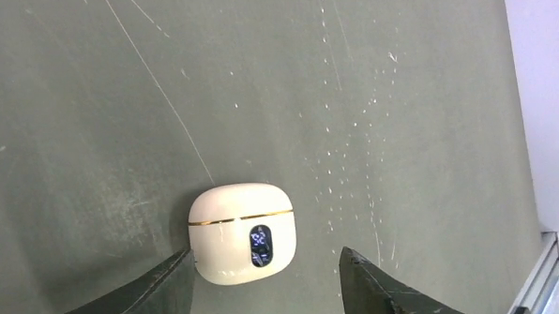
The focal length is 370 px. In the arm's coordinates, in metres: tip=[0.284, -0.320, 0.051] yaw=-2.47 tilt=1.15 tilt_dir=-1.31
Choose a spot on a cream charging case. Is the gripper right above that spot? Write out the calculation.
Cream charging case: at (241, 223)
Going straight down, the gripper lands at: (246, 259)
Gap right in the picture ≈ -0.003 m
Gap up in the picture ≈ 0.015 m
Picture right, in the arm's axes = (cos(yaw), sin(yaw)) = (cos(-2.47), sin(-2.47)) = (-0.783, -0.622)
Picture up, in the arm's axes = (-sin(yaw), cos(yaw)) = (0.622, -0.783)
Move = gap right * picture right + gap up * picture up = -0.003 * (-0.783, -0.622) + 0.015 * (0.622, -0.783) = (0.012, -0.010) m
New position = tip + move = (0.284, -0.320) + (0.012, -0.010) = (0.296, -0.330) m
Length of the move = sqrt(0.012^2 + (-0.010)^2) = 0.016 m
Lined up (within 0.02 m)? 0.016 < 0.02, so yes
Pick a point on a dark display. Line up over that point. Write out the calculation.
Dark display: at (262, 249)
Going straight down, the gripper lands at: (246, 259)
Gap right in the picture ≈ 0.008 m
Gap up in the picture ≈ 0.004 m
Picture right, in the arm's axes = (cos(yaw), sin(yaw)) = (cos(-2.47), sin(-2.47)) = (-0.783, -0.622)
Picture up, in the arm's axes = (-sin(yaw), cos(yaw)) = (0.622, -0.783)
Move = gap right * picture right + gap up * picture up = 0.008 * (-0.783, -0.622) + 0.004 * (0.622, -0.783) = (-0.004, -0.008) m
New position = tip + move = (0.284, -0.320) + (-0.004, -0.008) = (0.280, -0.328) m
Length of the move = sqrt((-0.004)^2 + (-0.008)^2) = 0.009 m
Already lined up (within 0.02 m)? 0.009 < 0.02, so yes
